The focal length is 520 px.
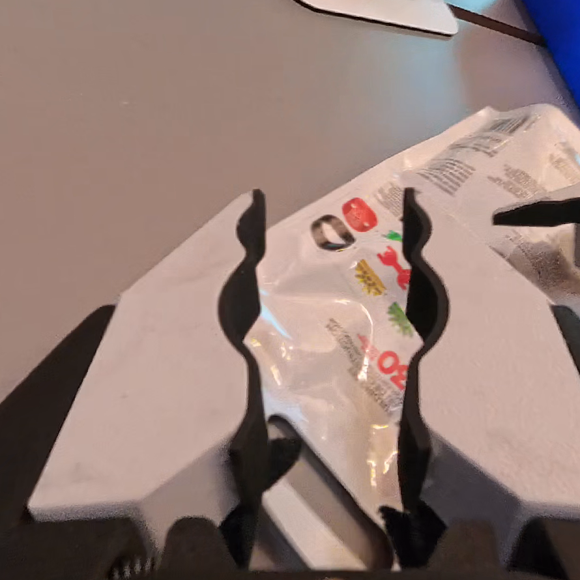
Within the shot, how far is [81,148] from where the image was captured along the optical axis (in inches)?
9.02

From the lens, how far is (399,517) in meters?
0.23

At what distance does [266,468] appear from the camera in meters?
0.20

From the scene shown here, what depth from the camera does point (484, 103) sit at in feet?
1.48

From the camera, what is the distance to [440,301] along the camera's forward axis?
3.69 inches

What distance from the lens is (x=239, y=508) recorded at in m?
0.20

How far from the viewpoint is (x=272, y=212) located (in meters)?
0.27

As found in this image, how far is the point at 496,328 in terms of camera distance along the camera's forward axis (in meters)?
0.09

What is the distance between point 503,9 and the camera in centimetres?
59.0
